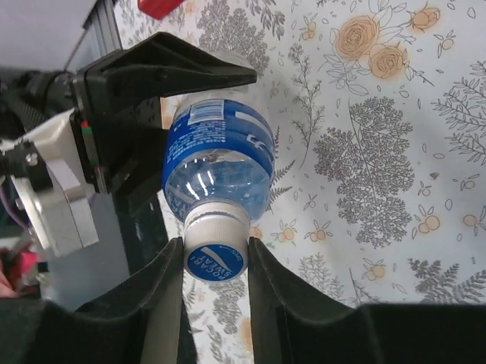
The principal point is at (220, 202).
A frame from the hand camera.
> From the spot where the gripper fingertips meet, where is the bottle? I want three numbers in cm, along the camera axes x right, y down, z forward.
(0.1, -4.2, 0.7)
> Roughly where is the label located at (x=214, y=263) relative to the camera, in cm? Use x right, y down, z forward for the axes and give x, y, z.
(-0.3, 2.5, 13.5)
